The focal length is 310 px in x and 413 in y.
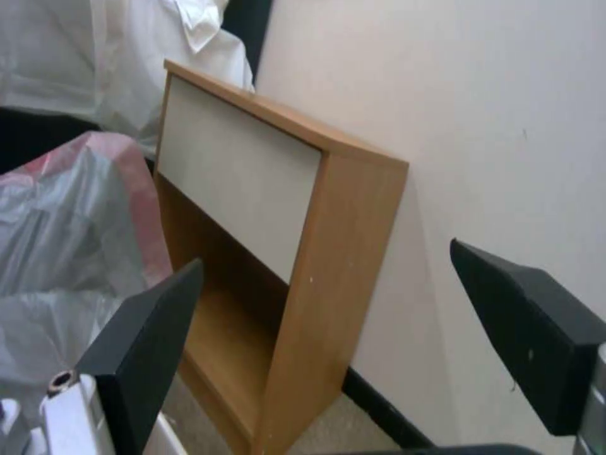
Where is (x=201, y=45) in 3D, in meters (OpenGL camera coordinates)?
(-0.231, 0.313, -0.690)

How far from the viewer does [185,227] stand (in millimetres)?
722

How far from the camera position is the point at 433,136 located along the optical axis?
24.53 inches

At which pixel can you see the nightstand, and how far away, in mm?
(284, 209), 433 mm

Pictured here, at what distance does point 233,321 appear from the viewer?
2.296 feet

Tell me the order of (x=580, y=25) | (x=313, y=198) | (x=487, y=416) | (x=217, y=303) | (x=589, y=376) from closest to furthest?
1. (x=589, y=376)
2. (x=313, y=198)
3. (x=580, y=25)
4. (x=487, y=416)
5. (x=217, y=303)

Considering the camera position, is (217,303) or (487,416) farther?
(217,303)

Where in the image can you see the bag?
(70, 227)

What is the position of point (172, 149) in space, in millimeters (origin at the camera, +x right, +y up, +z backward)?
(-252, 116, -584)

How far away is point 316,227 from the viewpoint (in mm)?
417

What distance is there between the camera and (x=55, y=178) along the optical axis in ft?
0.751

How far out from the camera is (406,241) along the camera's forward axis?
0.664 metres

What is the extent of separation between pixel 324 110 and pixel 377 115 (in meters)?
0.143

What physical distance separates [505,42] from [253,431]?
0.677m

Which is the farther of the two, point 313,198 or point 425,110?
point 425,110

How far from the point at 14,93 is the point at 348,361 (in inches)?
28.39

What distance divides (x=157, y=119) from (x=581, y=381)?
717 millimetres

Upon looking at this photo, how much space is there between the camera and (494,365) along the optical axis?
0.578m

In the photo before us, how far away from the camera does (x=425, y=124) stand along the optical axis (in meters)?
0.632
